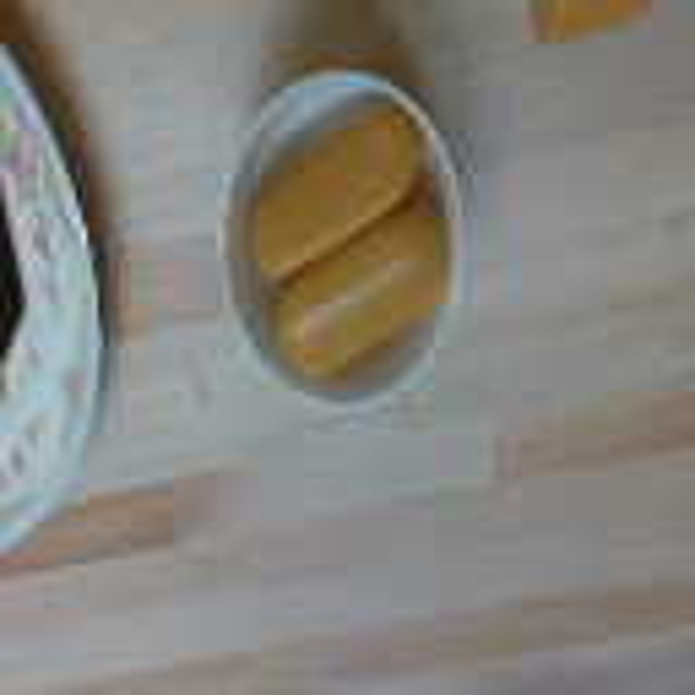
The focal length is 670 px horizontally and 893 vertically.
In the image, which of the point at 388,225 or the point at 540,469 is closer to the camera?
the point at 388,225

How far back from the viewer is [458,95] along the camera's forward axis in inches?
12.50

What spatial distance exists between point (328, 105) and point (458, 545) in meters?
0.220

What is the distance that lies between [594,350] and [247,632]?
256mm

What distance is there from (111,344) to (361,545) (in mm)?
173

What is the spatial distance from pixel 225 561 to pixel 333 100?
0.230 metres

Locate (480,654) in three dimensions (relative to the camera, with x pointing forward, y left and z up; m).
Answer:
(0.449, -0.088, -0.154)

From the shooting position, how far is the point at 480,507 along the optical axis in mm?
406

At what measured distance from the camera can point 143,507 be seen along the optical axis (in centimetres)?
40.7

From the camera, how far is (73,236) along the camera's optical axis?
1.076 feet

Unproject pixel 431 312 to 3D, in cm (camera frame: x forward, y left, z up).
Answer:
(31.4, -3.9, 1.2)

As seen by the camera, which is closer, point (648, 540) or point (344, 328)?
point (344, 328)

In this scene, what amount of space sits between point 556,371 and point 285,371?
0.154m

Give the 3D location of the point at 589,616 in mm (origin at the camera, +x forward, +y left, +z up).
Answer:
(437, -155, -131)

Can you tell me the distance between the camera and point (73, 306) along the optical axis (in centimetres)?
34.3

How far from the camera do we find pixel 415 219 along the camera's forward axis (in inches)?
11.79

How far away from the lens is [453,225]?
0.300 meters

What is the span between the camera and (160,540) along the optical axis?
41.6 centimetres

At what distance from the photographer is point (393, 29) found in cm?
30.7

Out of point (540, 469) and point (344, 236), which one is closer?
point (344, 236)

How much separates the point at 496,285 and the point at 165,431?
0.196 meters
